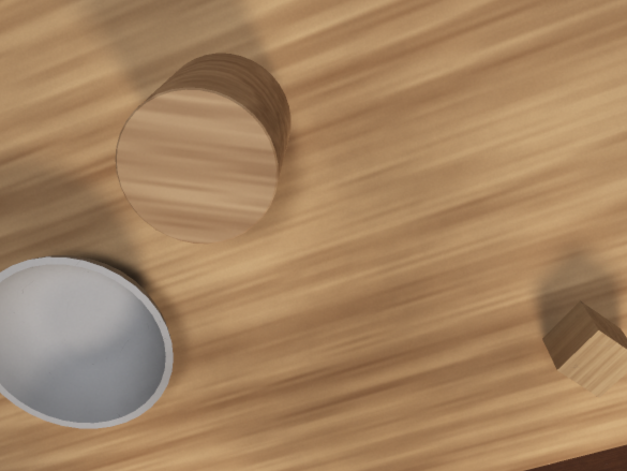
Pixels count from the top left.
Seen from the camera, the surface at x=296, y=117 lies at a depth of 0.26 meters.
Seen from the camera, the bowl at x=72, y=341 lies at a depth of 0.30 meters.
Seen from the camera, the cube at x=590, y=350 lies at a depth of 0.27 meters.
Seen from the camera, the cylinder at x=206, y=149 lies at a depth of 0.21 meters.
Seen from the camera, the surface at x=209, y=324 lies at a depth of 0.30 meters.
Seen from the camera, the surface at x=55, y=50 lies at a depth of 0.26 meters.
